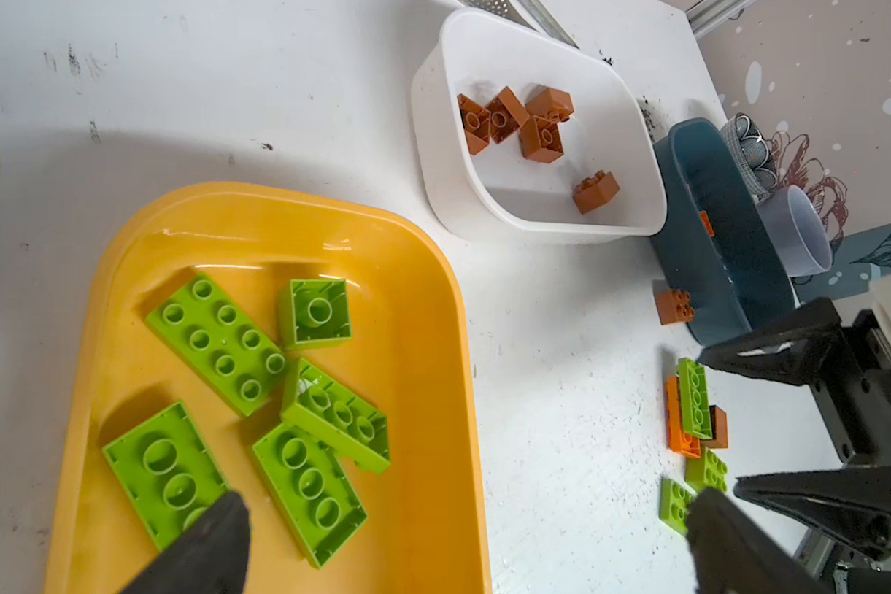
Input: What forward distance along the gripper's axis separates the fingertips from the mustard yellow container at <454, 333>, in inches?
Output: Roughly 5.9 inches.
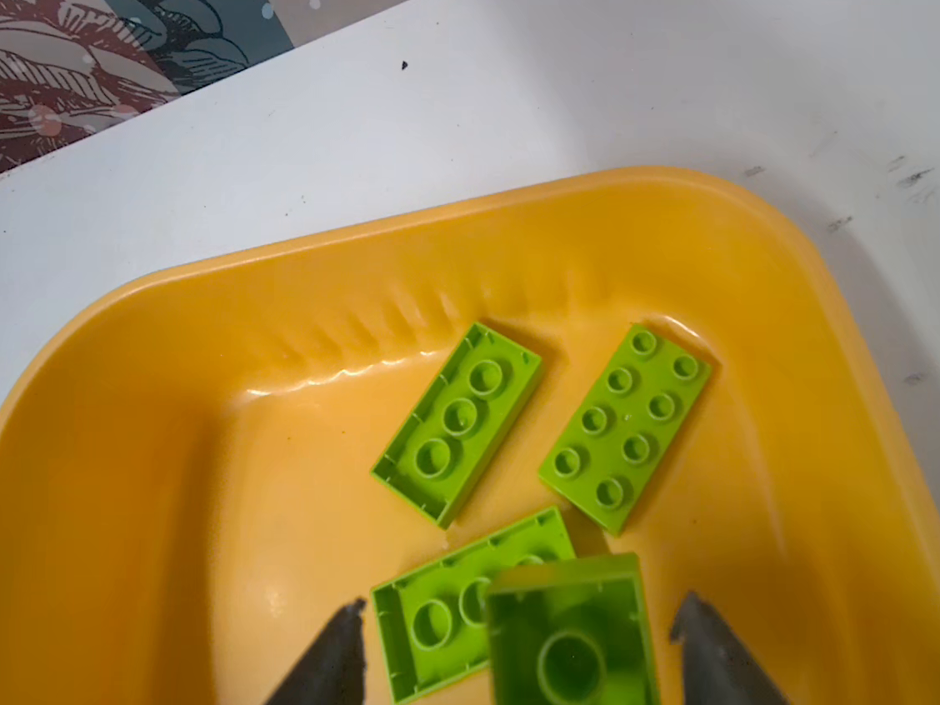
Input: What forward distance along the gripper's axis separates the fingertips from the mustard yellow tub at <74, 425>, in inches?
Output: Roughly 3.4 inches.
